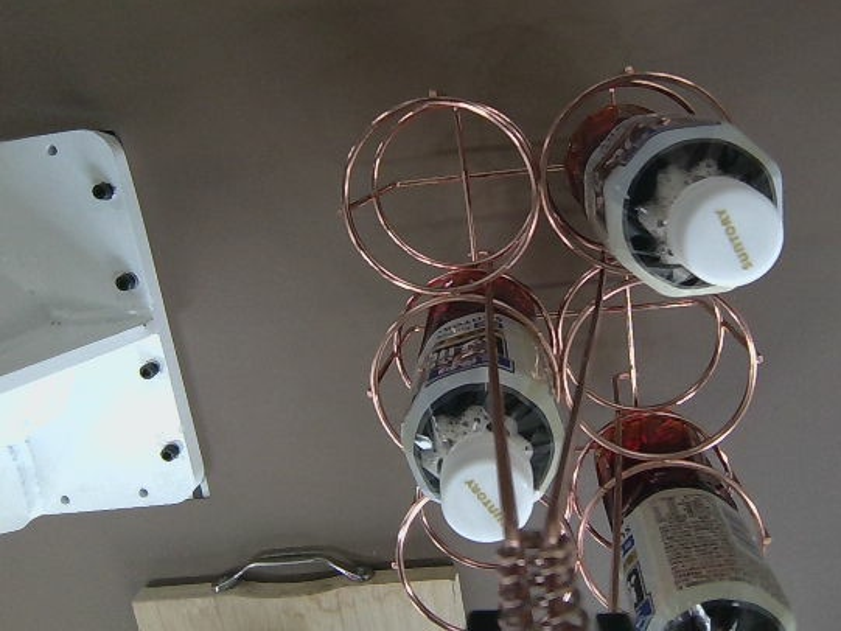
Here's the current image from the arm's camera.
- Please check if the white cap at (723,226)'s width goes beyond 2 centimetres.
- Yes
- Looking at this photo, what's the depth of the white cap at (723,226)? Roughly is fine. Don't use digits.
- Twenty-five centimetres
